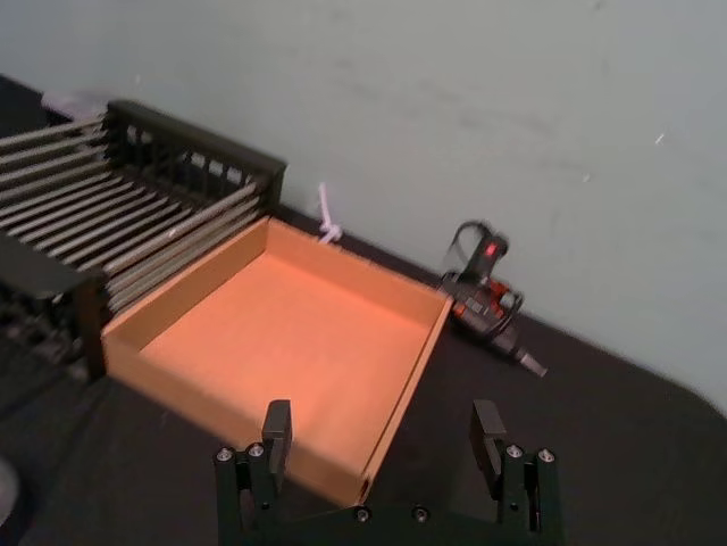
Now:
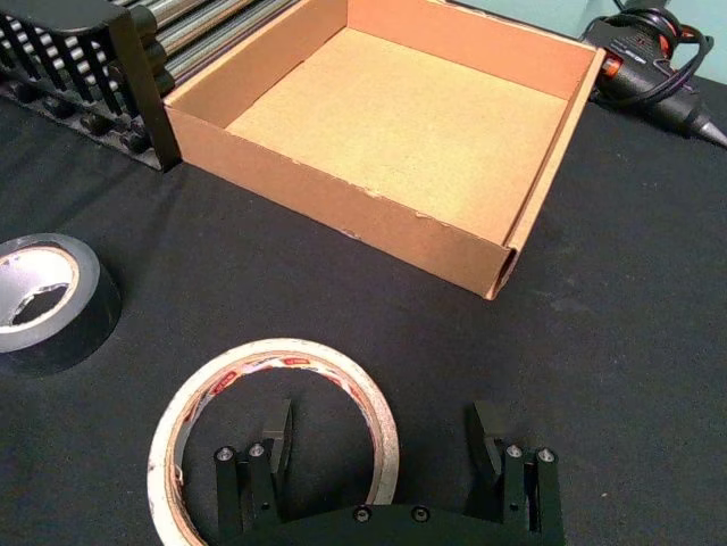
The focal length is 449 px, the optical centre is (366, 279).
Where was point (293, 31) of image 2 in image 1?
[219, 264]
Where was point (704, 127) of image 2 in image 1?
[523, 359]
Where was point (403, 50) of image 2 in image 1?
[308, 277]
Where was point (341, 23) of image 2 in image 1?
[261, 249]
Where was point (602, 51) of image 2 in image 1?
[449, 301]
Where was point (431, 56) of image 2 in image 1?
[329, 284]
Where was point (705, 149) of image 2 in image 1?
[523, 376]
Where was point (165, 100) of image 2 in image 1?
[103, 331]
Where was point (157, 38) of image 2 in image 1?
[108, 284]
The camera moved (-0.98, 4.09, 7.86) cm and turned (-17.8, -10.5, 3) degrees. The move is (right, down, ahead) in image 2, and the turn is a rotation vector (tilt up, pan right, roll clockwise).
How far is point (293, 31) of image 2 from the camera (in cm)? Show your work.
In image 1: (219, 264)
Lens distortion: small
With the camera's turn undone = (219, 264) rotated by (17.8, 10.5, -3) degrees = (296, 128)
Shift in y = 128 - 31 = 97 px
Pixels from centre = 128 - 279 = -151 px
Depth = (focal length * move down - pixels from centre * move ahead) / shift = (449 * 4.09 - (-151) * 7.86) / 97 = (1836.41 - (-1186.86)) / 97 = 3023.27 / 97 = 31.2 cm
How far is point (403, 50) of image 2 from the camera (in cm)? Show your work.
In image 1: (308, 277)
Lens distortion: small
With the camera's turn undone = (308, 277) rotated by (17.8, 10.5, -3) degrees = (387, 134)
Shift in y = 134 - 50 = 84 px
Pixels from centre = 134 - 279 = -145 px
Depth = (focal length * move down - pixels from centre * move ahead) / shift = (449 * 4.09 - (-145) * 7.86) / 84 = (1836.41 - (-1139.7)) / 84 = 2976.11 / 84 = 35.4 cm
